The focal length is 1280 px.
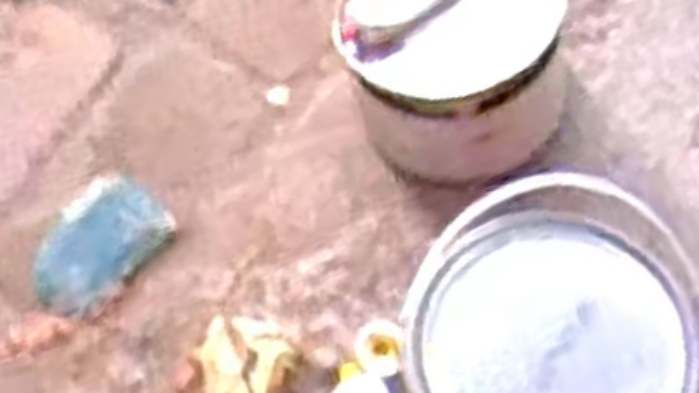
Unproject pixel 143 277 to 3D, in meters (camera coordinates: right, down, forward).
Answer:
(-0.144, 0.056, 0.890)

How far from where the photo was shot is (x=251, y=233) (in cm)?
89.9

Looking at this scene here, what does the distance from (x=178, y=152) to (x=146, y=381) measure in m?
0.176

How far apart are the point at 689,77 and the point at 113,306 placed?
0.449 meters

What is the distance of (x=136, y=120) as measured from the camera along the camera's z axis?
95.0 cm

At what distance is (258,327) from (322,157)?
0.142 m

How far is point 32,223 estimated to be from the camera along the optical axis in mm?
916

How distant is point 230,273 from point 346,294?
82mm

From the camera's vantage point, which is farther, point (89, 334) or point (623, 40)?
point (623, 40)

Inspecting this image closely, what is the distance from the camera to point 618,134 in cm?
94.1

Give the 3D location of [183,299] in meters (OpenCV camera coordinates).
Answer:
(-0.114, 0.071, 0.879)

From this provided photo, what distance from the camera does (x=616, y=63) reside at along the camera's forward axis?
3.150ft

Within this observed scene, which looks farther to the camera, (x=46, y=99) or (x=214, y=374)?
(x=46, y=99)

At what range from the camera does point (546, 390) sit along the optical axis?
705 millimetres

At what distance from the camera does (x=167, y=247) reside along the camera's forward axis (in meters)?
0.893

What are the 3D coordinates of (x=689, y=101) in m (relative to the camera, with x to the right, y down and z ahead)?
(0.248, -0.069, 0.937)

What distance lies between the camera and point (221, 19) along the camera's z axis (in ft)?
3.267

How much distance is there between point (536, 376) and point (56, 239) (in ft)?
1.234

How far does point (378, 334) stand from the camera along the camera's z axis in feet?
2.817

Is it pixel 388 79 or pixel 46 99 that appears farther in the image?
pixel 46 99

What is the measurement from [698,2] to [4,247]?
546mm
